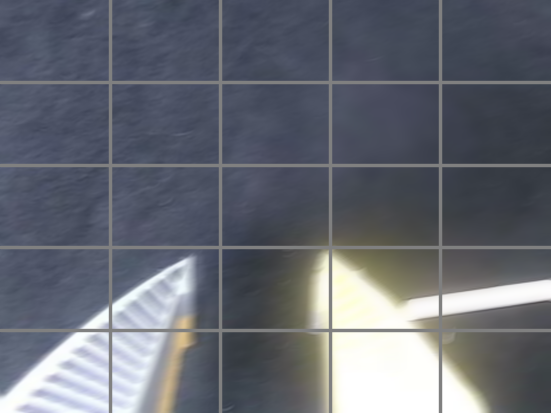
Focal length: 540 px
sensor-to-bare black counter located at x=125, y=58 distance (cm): 15.0
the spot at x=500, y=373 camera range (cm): 16.0
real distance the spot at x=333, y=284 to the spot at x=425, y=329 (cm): 5.0
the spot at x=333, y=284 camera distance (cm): 12.1
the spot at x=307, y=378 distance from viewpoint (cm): 15.2
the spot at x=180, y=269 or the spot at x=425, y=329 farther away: spot at x=425, y=329
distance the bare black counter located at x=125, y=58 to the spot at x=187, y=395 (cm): 9.5
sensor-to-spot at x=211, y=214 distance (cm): 15.0
